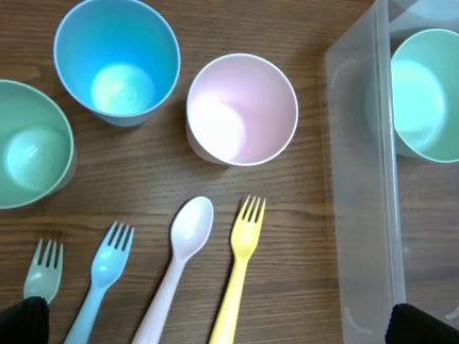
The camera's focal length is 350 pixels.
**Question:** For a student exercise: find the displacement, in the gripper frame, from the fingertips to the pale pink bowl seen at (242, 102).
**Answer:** 1.8cm to the right, 1.2cm up, 22.3cm forward

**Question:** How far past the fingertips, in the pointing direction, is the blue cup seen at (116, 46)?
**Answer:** about 21.7cm

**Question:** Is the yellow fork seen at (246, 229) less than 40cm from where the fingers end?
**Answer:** yes

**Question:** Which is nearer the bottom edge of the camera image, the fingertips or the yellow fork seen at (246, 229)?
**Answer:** the fingertips

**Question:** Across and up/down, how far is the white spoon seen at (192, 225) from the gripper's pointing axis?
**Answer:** 2.4cm to the left, 8.3cm down

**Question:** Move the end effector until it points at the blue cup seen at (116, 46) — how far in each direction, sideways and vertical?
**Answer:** 8.0cm to the left, 5.7cm up

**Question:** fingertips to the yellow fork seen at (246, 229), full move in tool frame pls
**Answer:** 2.3cm to the right, 9.3cm down, 19.2cm forward

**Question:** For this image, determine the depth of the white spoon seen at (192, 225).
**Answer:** about 29.7cm

